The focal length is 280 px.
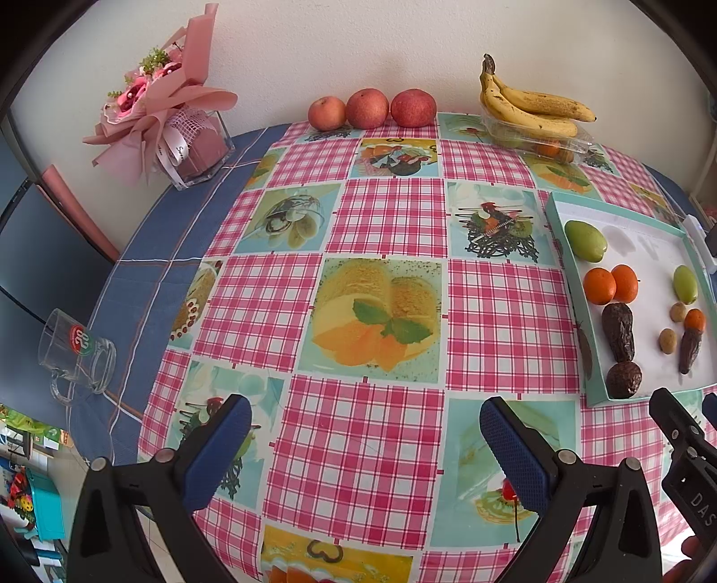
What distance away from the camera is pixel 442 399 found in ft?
0.625

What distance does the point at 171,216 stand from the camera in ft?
1.245

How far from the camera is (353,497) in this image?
0.164 meters

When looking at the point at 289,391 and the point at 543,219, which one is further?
the point at 543,219

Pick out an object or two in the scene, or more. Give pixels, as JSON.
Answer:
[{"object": "glass mug", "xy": [76, 354]}, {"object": "glass vase", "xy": [179, 130]}, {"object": "clear box", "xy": [523, 139]}]

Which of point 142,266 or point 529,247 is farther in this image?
point 142,266

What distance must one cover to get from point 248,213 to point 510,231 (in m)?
0.322

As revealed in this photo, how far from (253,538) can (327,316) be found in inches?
8.01

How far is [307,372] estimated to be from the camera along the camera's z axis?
217 mm

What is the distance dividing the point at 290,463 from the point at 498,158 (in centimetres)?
42.8

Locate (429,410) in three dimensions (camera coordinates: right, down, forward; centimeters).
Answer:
(4.8, 6.8, 18.8)

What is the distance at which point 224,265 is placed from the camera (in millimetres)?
290

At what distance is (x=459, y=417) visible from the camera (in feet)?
0.598

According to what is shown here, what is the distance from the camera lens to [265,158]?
1.272 ft

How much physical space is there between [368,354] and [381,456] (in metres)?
0.080

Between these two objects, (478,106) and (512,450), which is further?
(478,106)

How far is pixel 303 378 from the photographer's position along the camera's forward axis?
215mm

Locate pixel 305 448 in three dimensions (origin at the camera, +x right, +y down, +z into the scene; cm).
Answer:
(-4.3, 9.9, 18.7)
